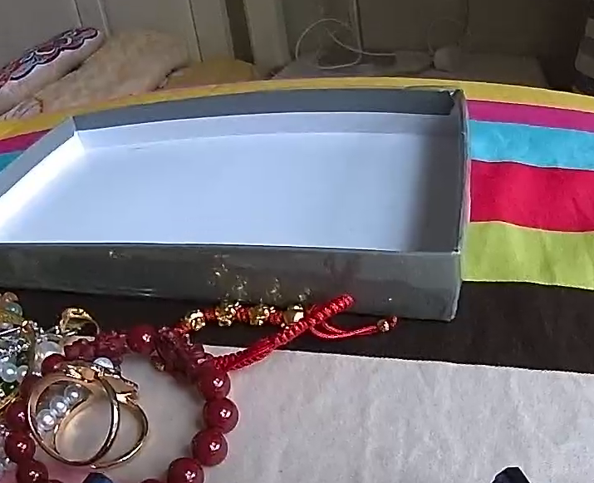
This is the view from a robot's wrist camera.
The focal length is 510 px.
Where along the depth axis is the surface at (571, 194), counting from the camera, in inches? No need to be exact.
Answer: The camera is 10in from the surface at (571, 194).
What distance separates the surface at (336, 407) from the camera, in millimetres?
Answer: The depth is 159mm.
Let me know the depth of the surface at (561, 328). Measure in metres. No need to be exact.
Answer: Approximately 0.17m.
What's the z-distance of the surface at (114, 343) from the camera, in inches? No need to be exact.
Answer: Depth: 7in.
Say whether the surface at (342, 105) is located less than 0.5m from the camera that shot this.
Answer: Yes.
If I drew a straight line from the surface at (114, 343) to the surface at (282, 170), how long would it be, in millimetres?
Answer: Roughly 152mm.
